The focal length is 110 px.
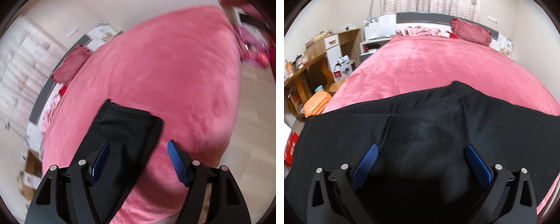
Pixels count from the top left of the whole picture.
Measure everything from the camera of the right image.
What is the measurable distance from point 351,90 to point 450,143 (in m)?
0.24

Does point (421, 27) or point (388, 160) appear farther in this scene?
point (421, 27)

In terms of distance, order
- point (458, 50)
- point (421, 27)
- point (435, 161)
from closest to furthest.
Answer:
point (435, 161), point (458, 50), point (421, 27)

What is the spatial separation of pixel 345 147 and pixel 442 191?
0.12m

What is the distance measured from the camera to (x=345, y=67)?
0.97 meters

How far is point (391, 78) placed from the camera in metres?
0.23

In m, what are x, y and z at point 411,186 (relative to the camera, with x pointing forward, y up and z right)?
(0.081, -0.066, -0.010)

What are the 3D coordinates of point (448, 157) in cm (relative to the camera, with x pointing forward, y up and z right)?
(10.2, -4.4, 2.7)

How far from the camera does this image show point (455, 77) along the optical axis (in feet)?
0.79

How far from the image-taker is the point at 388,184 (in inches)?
3.18

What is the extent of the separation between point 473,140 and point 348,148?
0.496ft

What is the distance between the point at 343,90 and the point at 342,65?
116.2 cm

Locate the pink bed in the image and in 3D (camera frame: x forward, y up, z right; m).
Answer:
(439,69), at (0.264, 0.123, 0.047)

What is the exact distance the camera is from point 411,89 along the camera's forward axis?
197 mm

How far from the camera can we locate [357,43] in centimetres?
134.1

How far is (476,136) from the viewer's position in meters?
0.12

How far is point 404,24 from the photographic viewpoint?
3.821 ft

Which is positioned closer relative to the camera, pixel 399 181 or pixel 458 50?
pixel 399 181
